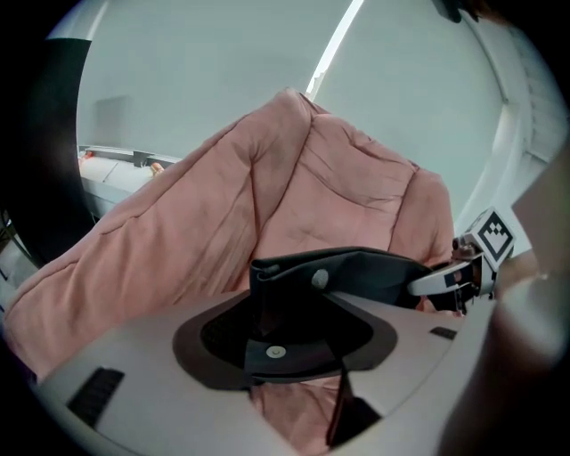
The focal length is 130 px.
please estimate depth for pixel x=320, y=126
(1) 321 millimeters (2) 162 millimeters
1
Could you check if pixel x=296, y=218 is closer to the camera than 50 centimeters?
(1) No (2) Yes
2
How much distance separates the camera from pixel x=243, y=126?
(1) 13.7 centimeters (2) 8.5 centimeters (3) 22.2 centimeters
3
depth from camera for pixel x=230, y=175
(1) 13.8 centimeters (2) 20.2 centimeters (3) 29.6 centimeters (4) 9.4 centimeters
2
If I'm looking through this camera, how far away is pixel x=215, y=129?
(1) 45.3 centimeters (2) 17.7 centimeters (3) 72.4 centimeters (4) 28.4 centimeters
1
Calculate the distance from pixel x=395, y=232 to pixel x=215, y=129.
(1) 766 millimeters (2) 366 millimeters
1
